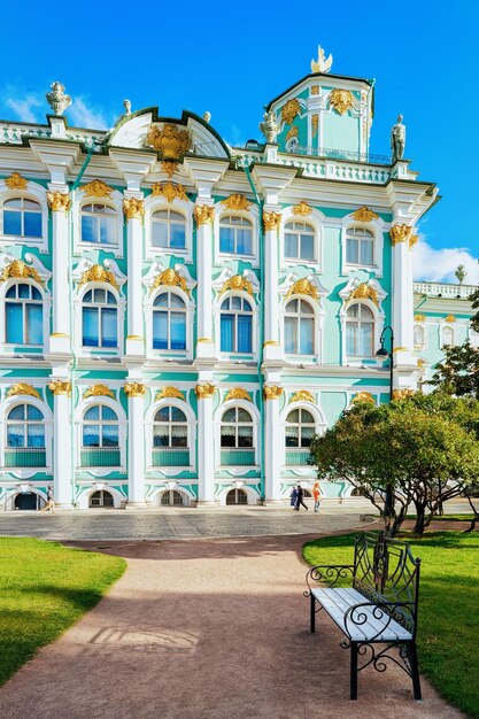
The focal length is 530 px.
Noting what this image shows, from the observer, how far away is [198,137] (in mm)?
26922

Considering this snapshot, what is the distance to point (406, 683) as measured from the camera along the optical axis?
622 centimetres

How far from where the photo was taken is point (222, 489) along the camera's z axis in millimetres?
26141

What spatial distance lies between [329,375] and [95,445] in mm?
12245

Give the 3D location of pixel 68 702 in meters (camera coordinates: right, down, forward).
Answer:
(-1.88, 3.77, 5.84)

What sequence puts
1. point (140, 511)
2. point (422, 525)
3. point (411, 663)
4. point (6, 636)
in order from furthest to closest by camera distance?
point (140, 511)
point (422, 525)
point (6, 636)
point (411, 663)

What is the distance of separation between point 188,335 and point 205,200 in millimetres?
6781

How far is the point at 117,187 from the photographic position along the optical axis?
85.7 feet

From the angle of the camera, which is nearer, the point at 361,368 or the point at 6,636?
the point at 6,636

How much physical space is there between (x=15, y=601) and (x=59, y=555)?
13.8ft

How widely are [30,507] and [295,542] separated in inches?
566

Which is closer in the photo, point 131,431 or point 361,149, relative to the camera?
point 131,431

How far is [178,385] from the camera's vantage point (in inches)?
1031

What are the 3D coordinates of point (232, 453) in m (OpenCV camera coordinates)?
(-0.35, 4.69, 26.66)

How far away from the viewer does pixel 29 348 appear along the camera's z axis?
2520 centimetres

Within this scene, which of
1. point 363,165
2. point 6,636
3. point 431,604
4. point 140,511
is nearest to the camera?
point 6,636

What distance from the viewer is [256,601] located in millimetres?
9680

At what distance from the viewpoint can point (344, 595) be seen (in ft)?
25.5

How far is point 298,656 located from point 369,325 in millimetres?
23385

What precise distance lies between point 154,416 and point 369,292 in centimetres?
1305

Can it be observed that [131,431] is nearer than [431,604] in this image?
No

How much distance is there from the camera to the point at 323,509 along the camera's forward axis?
1004 inches

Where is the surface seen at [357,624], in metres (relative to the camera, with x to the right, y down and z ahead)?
(1.44, 3.22, 6.46)
